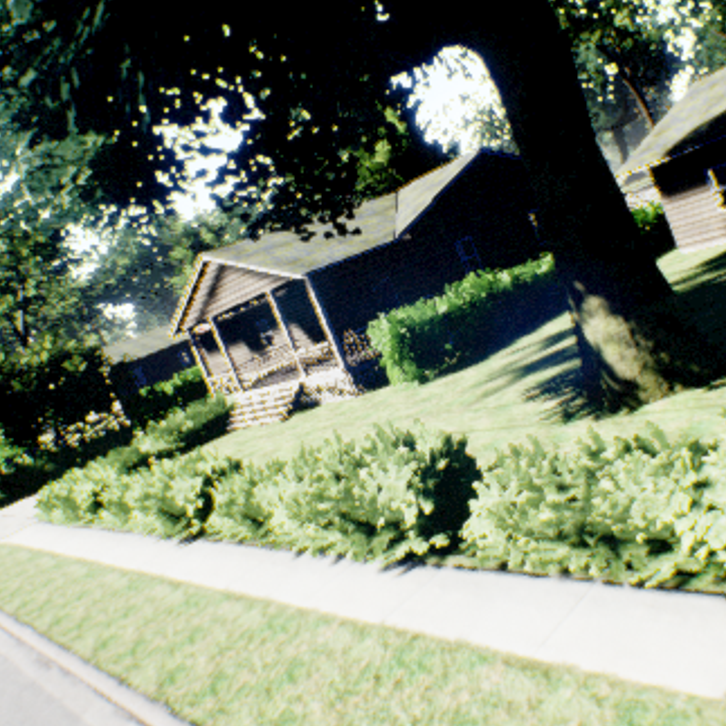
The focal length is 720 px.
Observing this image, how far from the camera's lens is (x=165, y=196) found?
41.4 ft

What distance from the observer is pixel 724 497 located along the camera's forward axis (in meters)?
6.23

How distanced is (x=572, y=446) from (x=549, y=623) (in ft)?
16.2

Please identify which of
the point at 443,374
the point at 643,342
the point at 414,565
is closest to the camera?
the point at 414,565

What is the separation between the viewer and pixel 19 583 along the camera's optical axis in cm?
1789

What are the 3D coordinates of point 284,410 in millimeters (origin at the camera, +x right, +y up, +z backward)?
(-2704, -1572, -25763)

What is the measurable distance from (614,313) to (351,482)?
512 cm

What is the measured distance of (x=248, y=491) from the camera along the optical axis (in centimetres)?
1383

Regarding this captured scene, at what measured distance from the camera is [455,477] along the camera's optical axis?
980 centimetres

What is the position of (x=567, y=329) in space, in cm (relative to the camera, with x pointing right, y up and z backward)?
(607, 104, -2088)

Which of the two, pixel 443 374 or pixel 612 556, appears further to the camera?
pixel 443 374

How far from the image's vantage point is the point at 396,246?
2739 centimetres

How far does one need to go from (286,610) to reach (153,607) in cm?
337

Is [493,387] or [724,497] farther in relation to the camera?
[493,387]

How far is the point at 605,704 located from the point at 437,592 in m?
3.05

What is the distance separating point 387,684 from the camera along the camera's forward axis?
7075 mm

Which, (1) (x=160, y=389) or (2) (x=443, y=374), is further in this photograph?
(1) (x=160, y=389)

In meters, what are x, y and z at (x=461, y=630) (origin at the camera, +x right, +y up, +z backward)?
(1.01, -2.65, -7.42)

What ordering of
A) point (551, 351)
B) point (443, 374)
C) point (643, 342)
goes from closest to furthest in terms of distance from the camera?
1. point (643, 342)
2. point (551, 351)
3. point (443, 374)

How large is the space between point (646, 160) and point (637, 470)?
20.4m

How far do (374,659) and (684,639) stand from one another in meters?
3.12

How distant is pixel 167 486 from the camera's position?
55.1ft

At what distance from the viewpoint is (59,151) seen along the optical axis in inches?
459
